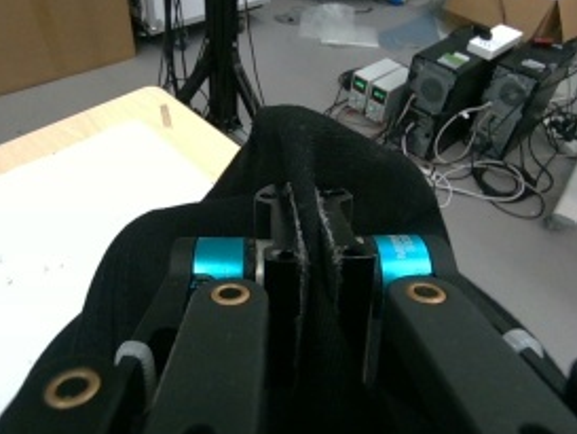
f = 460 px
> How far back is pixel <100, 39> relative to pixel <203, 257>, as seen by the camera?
1.87 meters.
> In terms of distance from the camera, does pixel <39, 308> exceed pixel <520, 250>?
No.
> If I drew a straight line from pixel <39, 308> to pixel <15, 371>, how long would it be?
0.07 meters.
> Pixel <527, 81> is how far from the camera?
1.53 meters.
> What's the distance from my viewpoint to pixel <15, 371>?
0.41 meters.
